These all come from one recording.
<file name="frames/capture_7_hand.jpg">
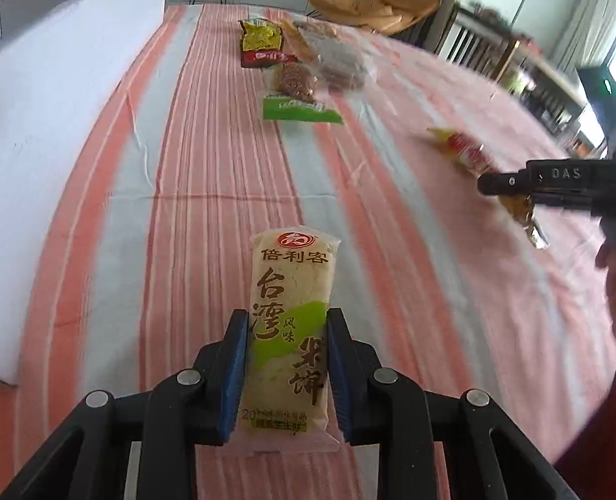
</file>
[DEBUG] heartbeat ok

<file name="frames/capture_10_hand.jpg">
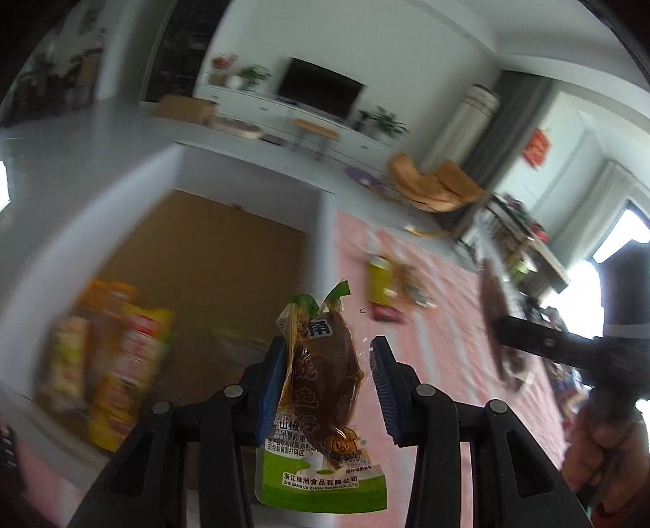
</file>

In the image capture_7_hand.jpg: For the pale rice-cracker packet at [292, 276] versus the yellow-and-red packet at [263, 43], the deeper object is the yellow-and-red packet.
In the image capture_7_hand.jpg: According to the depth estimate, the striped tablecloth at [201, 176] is 0.176 m from the camera.
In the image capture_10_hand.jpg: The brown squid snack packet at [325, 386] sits 0.103 m from the camera.
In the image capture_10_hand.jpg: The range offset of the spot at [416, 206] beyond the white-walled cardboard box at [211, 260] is 1.569 m.
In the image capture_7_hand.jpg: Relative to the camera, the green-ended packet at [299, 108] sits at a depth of 0.217 m.
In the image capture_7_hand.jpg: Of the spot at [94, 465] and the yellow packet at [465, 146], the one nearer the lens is the spot at [94, 465].
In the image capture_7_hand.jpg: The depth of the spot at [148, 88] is 0.220 m.
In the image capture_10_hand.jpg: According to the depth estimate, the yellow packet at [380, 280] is 0.472 m from the camera.
